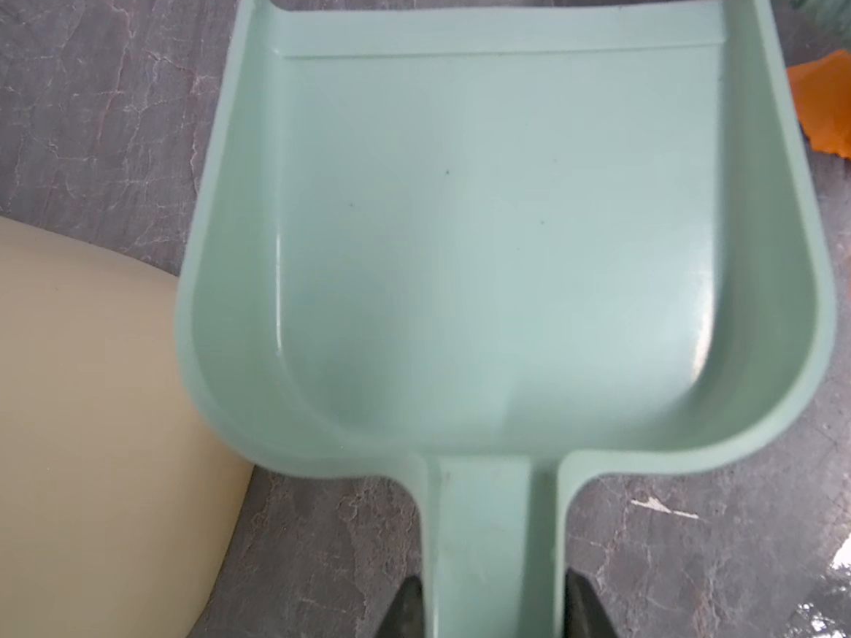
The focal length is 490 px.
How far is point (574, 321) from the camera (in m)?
0.13
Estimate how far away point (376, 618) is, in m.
0.22
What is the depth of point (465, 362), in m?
0.13
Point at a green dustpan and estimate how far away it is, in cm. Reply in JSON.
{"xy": [509, 282], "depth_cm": 13.1}
